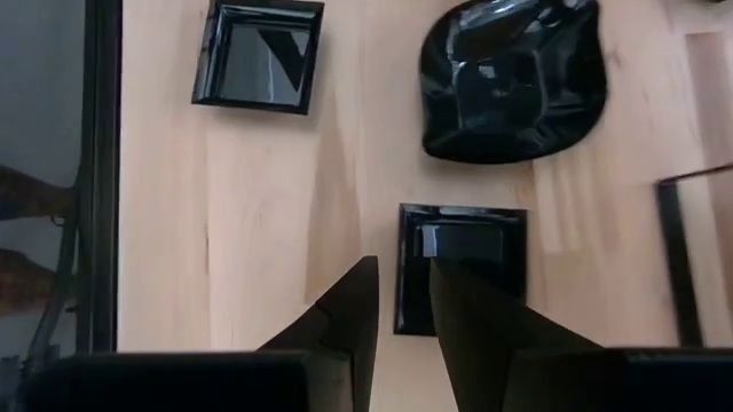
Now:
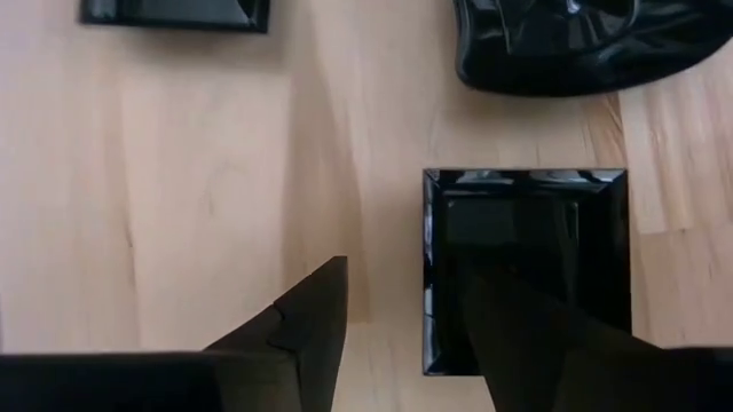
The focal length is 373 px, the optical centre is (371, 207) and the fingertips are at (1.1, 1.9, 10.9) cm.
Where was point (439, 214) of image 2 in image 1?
[408, 233]
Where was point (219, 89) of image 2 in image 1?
[272, 144]
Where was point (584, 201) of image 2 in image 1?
[506, 229]
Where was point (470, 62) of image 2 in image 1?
[431, 142]
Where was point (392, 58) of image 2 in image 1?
[385, 131]
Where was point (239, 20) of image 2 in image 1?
[289, 102]
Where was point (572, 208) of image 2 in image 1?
[499, 233]
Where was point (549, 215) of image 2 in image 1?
[483, 237]
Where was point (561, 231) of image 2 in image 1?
[492, 248]
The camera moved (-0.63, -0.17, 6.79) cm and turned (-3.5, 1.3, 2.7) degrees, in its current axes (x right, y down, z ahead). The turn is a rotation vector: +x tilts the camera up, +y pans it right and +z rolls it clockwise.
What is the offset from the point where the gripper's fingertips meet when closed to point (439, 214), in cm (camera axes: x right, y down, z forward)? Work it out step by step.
In image 1: (408, 233)
Lens distortion: small
With the camera's turn undone = (408, 233) rotated by (3.5, -1.3, -2.7) degrees = (400, 209)
Parallax in x = 400 - 439 = -39 px
Pixels from centre = 400 - 371 = 29 px
Depth = (focal length · move right - pixels from centre · move ahead) / parallax = (373 · (-0.63) - 29 · 6.79) / (-39) = (-234.99 - 196.91) / (-39) = -431.9 / (-39) = 11.1 cm
Right of the camera = (x - centre x) · depth / focal length = (439 - 371) · 11.1 / 373 = 2.0 cm
Down from the camera = (y - centre y) · depth / focal length = (214 - 207) · 11.1 / 373 = 0.2 cm
Offset = (right, down, depth) - fingertips = (2.0, 0.2, 11.1) - (1.1, 1.9, 10.9) = (0.9, -1.7, 0.2) cm
Would closing now pinch that exact spot? maybe
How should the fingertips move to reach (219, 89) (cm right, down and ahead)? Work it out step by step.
In image 1: (272, 144)
Lens distortion: small
With the camera's turn undone = (272, 144) rotated by (3.5, -1.3, -2.7) degrees = (258, 125)
Parallax in x = 258 - 219 = 39 px
Pixels from centre = 258 - 371 = -113 px
Depth = (focal length · move right - pixels from centre · move ahead) / parallax = (373 · (-0.63) - (-113) · 6.79) / 39 = (-234.99 - (-767.27)) / 39 = 532.28 / 39 = 13.6 cm
Right of the camera = (x - centre x) · depth / focal length = (219 - 371) · 13.6 / 373 = -5.5 cm
Down from the camera = (y - centre y) · depth / focal length = (89 - 207) · 13.6 / 373 = -4.3 cm
Offset = (right, down, depth) - fingertips = (-5.5, -4.3, 13.6) - (1.1, 1.9, 10.9) = (-6.6, -6.2, 2.7) cm
Would closing now pinch that exact spot? no
